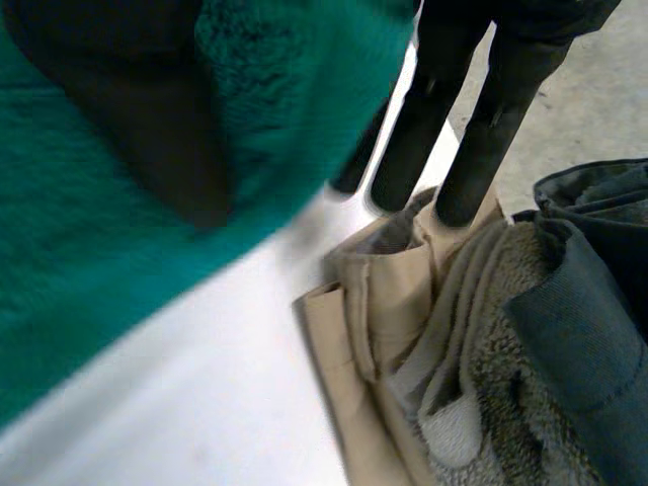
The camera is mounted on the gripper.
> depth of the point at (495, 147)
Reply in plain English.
The point at (495, 147) sits 12.7 centimetres from the camera.
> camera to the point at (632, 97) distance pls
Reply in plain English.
The depth of the point at (632, 97) is 43.6 centimetres.
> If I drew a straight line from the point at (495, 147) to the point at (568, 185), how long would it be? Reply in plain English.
The real-world distance between the point at (495, 147) and the point at (568, 185) is approximately 16.7 centimetres.
